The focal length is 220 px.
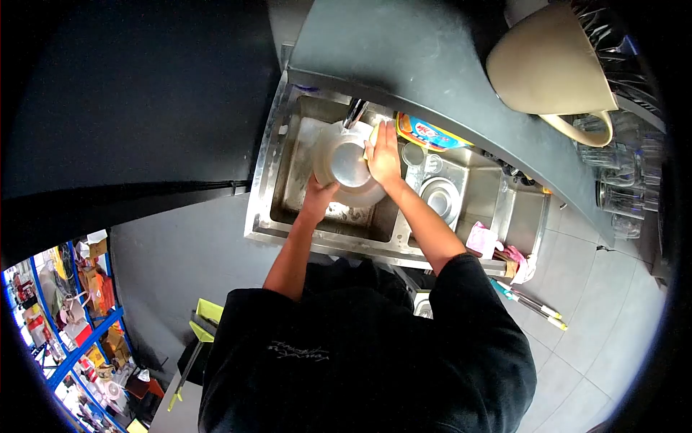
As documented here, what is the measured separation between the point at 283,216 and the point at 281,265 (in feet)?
1.584

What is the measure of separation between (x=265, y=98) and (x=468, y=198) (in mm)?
985

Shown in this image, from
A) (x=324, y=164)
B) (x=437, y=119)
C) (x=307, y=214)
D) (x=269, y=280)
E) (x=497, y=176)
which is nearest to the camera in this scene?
(x=437, y=119)

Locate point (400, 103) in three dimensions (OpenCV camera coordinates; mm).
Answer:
(47, -80, 144)

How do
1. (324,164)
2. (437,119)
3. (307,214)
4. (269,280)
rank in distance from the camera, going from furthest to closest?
(324,164) → (307,214) → (269,280) → (437,119)

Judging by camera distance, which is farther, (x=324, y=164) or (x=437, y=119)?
(x=324, y=164)

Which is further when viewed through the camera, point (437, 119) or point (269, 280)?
point (269, 280)

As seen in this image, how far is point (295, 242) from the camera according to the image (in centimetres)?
45.7

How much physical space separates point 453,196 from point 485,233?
0.853 feet

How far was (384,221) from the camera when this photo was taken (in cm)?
89.3

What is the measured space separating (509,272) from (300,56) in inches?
47.29

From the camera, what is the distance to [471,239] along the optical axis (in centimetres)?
85.0

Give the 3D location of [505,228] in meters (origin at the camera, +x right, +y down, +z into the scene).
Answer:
(1.052, 0.096, 1.091)

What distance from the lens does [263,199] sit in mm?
656

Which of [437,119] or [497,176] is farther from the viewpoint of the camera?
[497,176]

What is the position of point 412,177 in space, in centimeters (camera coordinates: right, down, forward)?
(25.1, -11.8, 70.7)

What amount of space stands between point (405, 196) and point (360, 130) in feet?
0.738

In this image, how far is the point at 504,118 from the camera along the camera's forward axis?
0.477 ft

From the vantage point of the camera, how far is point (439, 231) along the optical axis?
421mm

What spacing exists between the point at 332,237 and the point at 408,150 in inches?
14.67

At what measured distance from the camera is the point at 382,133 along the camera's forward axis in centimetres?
55.3

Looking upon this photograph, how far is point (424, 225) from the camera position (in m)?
0.441

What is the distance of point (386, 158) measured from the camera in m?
0.529
